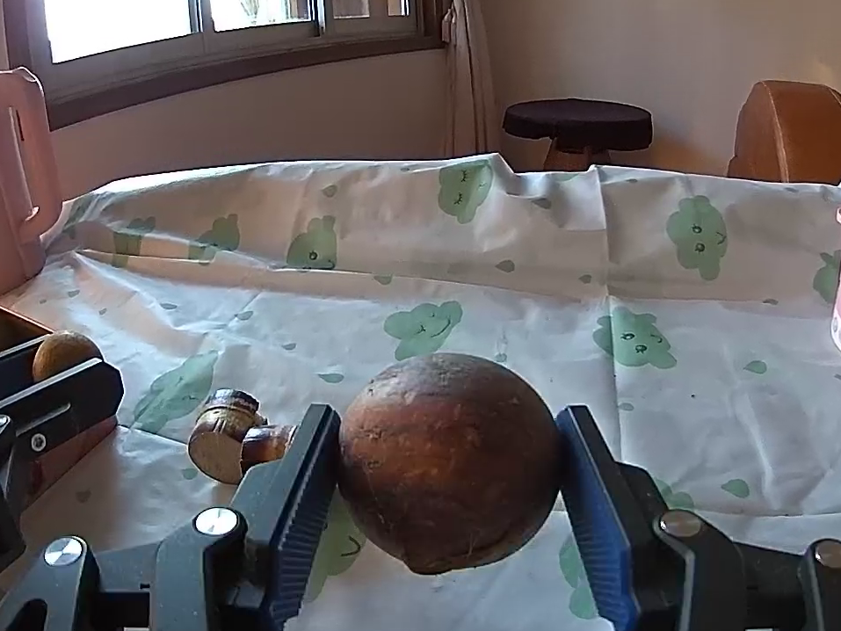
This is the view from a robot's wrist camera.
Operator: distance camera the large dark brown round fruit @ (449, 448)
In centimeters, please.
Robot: 9.4 cm
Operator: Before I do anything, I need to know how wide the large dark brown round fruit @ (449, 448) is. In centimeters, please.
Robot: 4.3 cm
